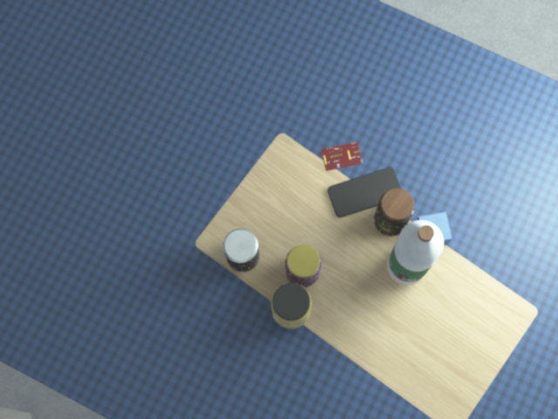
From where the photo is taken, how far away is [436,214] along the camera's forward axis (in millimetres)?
2037

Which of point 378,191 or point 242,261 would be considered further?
point 378,191

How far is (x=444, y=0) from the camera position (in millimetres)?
3191

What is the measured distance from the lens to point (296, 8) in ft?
7.336

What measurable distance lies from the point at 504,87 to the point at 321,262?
617 mm

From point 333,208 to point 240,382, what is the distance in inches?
17.19

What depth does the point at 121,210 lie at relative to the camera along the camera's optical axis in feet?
6.929

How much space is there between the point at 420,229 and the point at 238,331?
0.499 metres

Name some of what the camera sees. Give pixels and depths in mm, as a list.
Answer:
- bottle (415, 252): 1816 mm
- jar (393, 211): 1957 mm

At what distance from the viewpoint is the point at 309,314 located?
6.515 ft

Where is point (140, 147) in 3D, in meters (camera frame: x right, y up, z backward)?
(-0.317, 0.143, -2.151)

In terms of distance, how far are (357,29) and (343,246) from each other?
1.733 ft

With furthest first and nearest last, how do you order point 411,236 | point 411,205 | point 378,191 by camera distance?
1. point 378,191
2. point 411,205
3. point 411,236

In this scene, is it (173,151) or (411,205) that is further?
(173,151)

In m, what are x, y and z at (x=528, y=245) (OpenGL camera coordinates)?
(0.554, -0.080, -2.079)

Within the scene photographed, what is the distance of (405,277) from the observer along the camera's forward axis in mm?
1979

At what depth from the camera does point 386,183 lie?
2.111 metres

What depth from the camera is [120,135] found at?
2158mm
